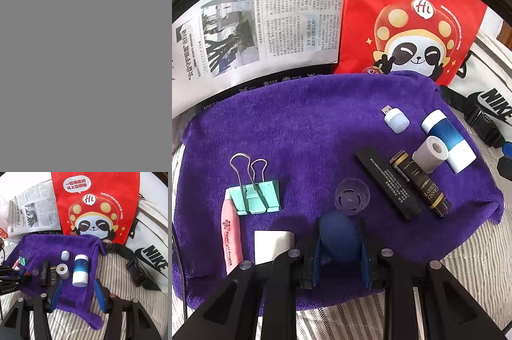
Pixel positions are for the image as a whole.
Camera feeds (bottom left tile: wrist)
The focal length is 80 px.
Of the pair the red panda bag seen at x=95, y=208 and the white USB plug seen at x=65, y=255, the one farther out is the white USB plug.
From where the picture was taken, the tape roll seen at x=63, y=271 is about 18 centimeters away.
The blue-and-white cylinder seen at x=81, y=271 appears at a camera distance of 17 centimeters.
Looking at the spot at x=66, y=239 and the black bar seen at x=44, y=273, what sits nearer the lens is the black bar seen at x=44, y=273.
